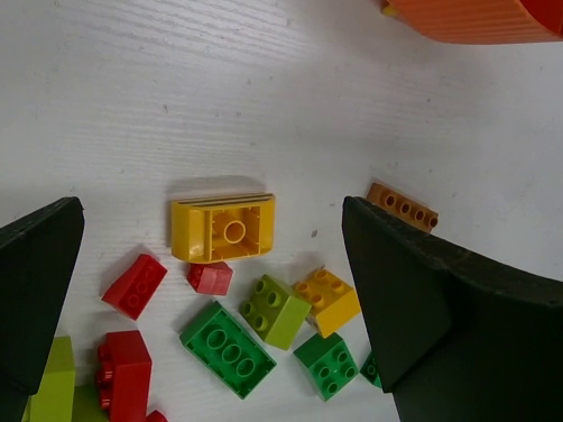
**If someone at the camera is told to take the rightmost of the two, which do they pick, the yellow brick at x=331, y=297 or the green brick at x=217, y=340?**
The yellow brick.

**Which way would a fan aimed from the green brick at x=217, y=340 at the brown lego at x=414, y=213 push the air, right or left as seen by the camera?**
Right.

